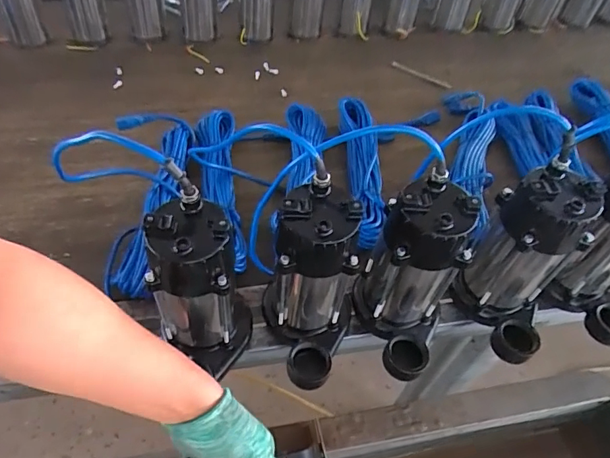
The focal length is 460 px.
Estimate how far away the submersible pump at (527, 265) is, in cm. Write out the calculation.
Edges: (584, 176), (496, 355)
Real size ≈ 25.7 cm
Size in pixels = √((584 − 496)² + (355 − 176)²) = 199 px
Distance from the camera = focal length × real size ÷ size in pixels = 460 × 25.7 ÷ 199 = 59.4 cm
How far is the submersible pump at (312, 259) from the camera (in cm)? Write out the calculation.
Edges: (327, 171), (293, 383)
Real size ≈ 25.9 cm
Size in pixels = √((327 − 293)² + (383 − 171)²) = 215 px
Distance from the camera = focal length × real size ÷ size in pixels = 460 × 25.9 ÷ 215 = 55.4 cm
